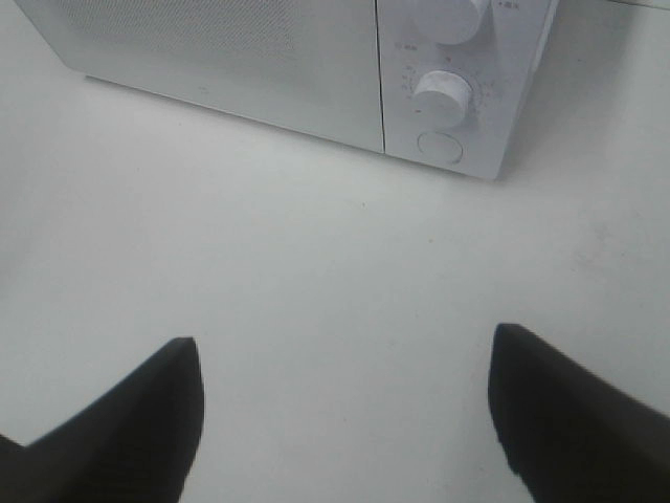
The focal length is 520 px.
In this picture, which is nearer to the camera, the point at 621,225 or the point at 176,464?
the point at 176,464

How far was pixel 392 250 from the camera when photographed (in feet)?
1.355

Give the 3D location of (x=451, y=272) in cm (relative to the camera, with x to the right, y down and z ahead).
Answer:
(8.9, 3.1, 40.1)

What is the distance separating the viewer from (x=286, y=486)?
0.342m

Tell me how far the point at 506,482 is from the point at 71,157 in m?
0.493

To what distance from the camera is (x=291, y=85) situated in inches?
16.36

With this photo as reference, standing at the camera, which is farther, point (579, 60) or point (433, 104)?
point (579, 60)

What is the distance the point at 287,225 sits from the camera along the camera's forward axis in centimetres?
43.1

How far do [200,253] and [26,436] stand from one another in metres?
0.176

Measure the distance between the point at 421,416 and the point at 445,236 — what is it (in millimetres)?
139

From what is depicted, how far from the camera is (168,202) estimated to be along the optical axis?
45.5cm

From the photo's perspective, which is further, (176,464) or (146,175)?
(146,175)

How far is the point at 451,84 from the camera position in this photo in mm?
330

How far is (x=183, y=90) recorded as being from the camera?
1.608ft

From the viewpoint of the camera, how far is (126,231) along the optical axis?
1.466 feet

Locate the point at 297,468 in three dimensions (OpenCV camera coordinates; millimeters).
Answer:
(-24, 155, 346)

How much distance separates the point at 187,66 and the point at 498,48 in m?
0.271

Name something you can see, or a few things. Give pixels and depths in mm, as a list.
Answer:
- round button (440,147): 403 mm
